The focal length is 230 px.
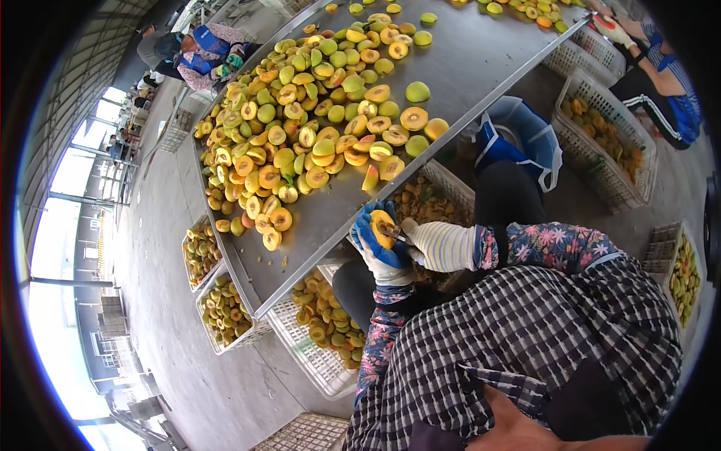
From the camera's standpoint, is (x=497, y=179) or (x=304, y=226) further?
(x=304, y=226)

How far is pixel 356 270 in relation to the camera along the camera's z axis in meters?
0.526

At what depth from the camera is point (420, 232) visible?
0.361 meters

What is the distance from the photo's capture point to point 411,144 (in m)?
0.516

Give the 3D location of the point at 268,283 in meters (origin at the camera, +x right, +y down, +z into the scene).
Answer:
(-0.323, 0.170, 0.676)

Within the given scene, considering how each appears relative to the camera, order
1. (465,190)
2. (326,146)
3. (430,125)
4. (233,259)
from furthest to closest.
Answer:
1. (233,259)
2. (465,190)
3. (326,146)
4. (430,125)

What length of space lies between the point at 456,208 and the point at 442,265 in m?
0.544

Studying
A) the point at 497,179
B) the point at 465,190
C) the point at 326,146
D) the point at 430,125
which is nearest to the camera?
the point at 497,179

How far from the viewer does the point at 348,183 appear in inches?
24.16

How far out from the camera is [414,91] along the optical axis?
522 mm

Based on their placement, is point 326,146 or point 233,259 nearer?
point 326,146

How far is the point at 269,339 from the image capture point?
116.9 cm

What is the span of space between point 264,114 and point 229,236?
45.8cm

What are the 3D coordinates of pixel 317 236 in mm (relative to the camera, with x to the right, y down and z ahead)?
(-143, 18, 623)

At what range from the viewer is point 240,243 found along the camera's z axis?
0.739 metres

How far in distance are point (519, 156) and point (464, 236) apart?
47.0 cm

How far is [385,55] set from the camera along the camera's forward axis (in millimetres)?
592

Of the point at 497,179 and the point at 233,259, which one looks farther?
the point at 233,259

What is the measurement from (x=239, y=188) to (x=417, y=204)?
67.8cm

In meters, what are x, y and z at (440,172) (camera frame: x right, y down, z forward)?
(0.217, -0.178, 0.681)

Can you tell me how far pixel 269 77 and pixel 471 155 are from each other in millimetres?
793

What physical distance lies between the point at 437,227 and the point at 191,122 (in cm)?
315.9

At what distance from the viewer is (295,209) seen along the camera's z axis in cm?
65.8
